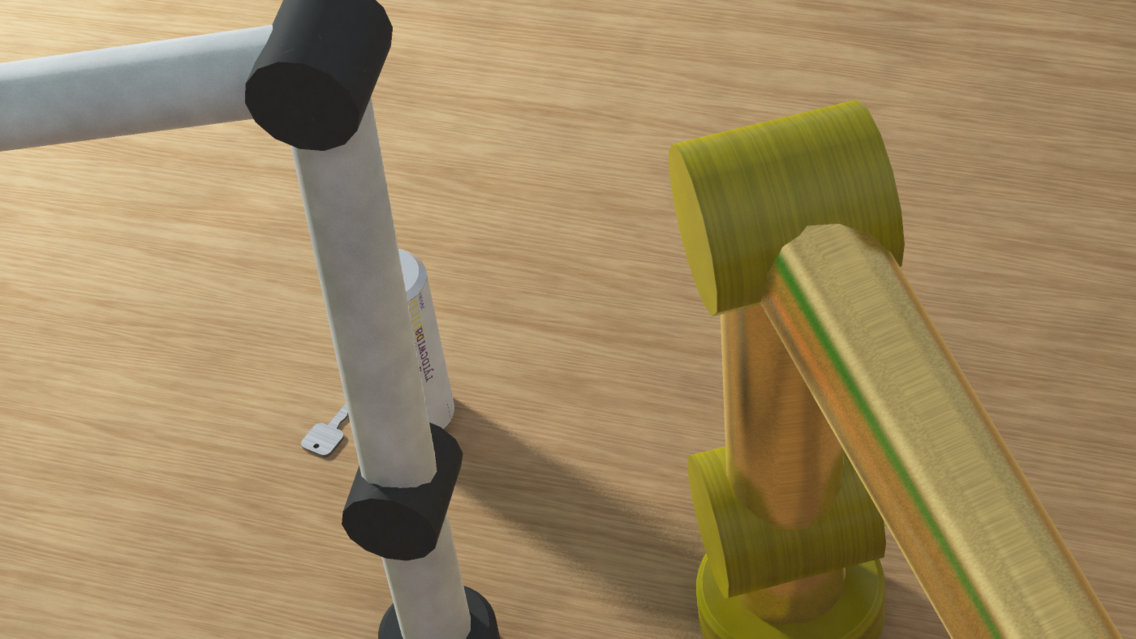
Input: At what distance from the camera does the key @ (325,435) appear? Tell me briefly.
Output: About 5.2 feet.
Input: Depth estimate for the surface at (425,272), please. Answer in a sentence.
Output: That's 4.9 feet.
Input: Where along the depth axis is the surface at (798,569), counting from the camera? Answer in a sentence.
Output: It's about 4.5 feet away.
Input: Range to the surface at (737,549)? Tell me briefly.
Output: About 4.4 feet from the camera.
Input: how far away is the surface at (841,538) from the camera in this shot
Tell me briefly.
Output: About 4.4 feet from the camera.
